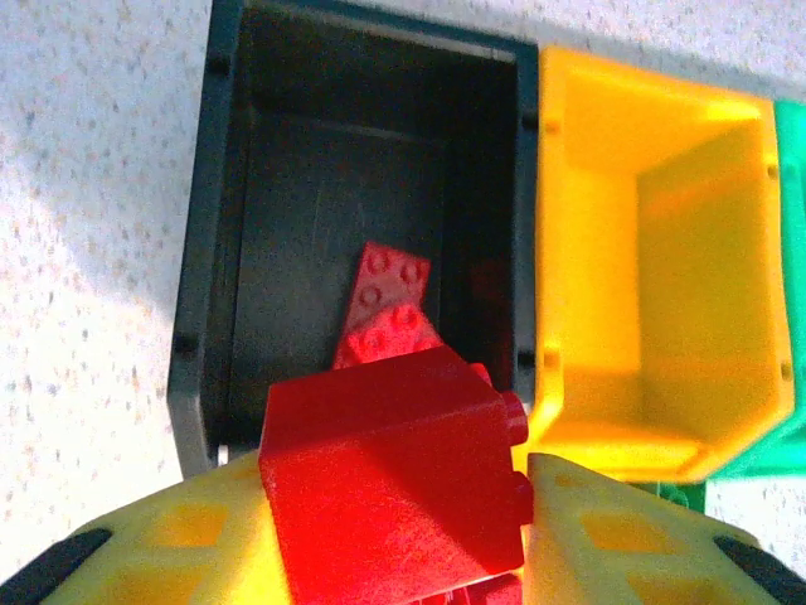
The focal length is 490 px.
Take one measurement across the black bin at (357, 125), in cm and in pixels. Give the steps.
Physical size ≈ 11.8 cm
Opposite edges: (186, 237), (533, 240)
Size in pixels = √((533 - 186)² + (240 - 237)²) = 347 px
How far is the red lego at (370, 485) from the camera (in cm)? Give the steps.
Physical size ≈ 3.8 cm
Opposite edges: (272, 508), (510, 455)
Size in pixels = √((510 - 272)² + (508 - 455)²) = 244 px
Distance = focal length · physical size / size in pixels = 490 · 3.8 / 244 = 7.6 cm
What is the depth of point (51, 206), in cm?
21.0
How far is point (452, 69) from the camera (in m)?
0.195
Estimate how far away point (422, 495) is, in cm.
7.8
